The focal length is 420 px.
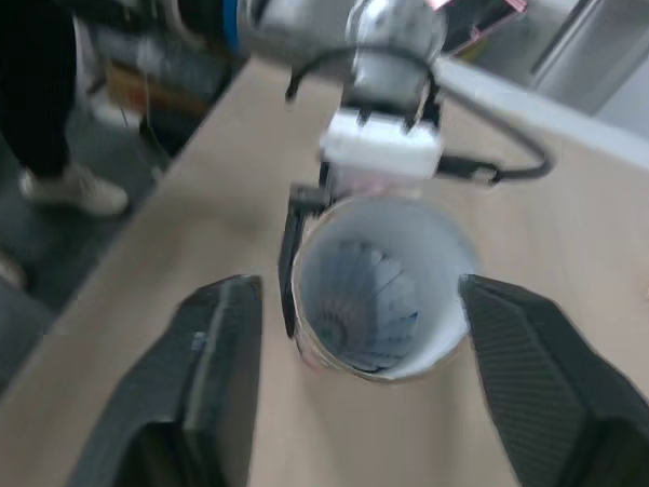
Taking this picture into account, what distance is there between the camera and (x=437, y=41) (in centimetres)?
24.0

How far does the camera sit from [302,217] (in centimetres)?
23.8

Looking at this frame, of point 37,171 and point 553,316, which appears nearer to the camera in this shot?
point 553,316

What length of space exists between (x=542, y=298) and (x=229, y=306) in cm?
5.8

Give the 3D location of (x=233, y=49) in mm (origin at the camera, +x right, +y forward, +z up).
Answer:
(-57, 265, 122)

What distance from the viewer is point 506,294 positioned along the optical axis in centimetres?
8.2

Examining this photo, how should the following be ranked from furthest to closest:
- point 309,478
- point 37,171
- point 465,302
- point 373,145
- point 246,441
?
1. point 37,171
2. point 309,478
3. point 373,145
4. point 465,302
5. point 246,441

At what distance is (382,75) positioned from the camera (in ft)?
0.757

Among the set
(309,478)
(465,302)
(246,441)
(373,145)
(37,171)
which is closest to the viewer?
(246,441)

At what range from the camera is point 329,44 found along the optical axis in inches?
9.66

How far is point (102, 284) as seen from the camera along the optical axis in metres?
0.264

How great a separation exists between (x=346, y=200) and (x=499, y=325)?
3.86 inches

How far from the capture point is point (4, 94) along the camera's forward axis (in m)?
0.843

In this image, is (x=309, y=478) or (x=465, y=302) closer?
(x=465, y=302)

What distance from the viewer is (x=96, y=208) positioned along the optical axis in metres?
1.124

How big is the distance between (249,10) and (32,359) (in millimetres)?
229

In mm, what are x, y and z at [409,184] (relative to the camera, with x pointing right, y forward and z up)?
(36, 179, 25)

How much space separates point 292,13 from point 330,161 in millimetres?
117

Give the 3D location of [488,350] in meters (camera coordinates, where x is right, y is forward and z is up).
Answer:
(0.034, 0.088, -0.022)

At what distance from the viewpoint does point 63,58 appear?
0.869m

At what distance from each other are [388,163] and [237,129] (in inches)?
10.54

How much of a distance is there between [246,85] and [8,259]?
85.4 centimetres

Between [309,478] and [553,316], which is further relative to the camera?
[309,478]
